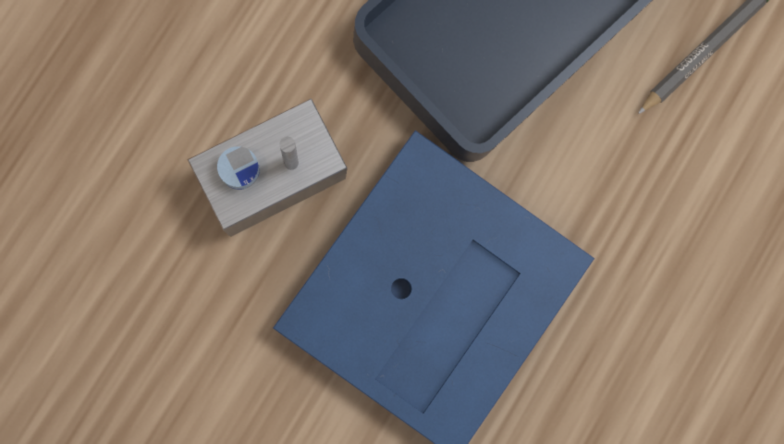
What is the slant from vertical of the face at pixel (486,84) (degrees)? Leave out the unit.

90

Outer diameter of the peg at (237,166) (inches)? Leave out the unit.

0.7

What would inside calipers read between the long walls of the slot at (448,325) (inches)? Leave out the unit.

1.1

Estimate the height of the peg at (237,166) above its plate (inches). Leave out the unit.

0.4

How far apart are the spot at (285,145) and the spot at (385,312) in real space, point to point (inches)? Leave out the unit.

4.1

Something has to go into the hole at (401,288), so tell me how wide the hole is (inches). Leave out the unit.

0.4

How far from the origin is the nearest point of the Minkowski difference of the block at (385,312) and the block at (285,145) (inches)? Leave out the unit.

0.6

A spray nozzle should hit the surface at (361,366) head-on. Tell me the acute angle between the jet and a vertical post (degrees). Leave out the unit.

0

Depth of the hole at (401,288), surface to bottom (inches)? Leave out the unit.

0.4

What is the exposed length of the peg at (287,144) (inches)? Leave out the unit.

1.9

